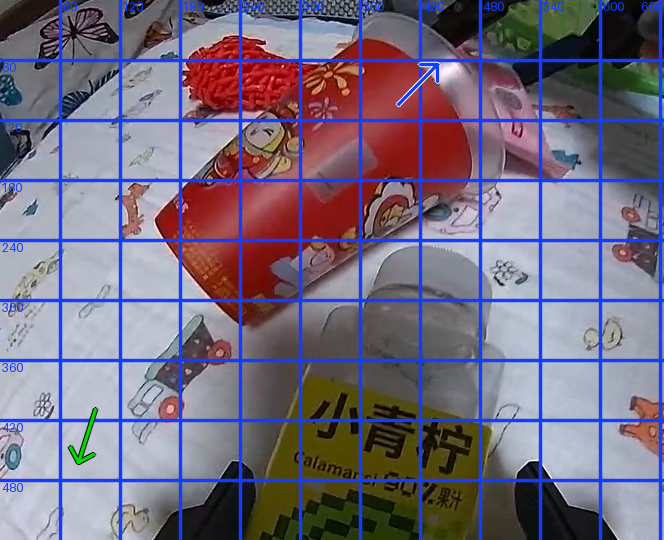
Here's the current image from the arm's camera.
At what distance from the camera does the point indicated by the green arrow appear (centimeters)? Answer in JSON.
{"result_cm": 15.3}
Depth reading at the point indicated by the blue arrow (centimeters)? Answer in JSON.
{"result_cm": 13.9}
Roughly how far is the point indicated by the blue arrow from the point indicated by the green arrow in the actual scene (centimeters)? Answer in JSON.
{"result_cm": 20.8}
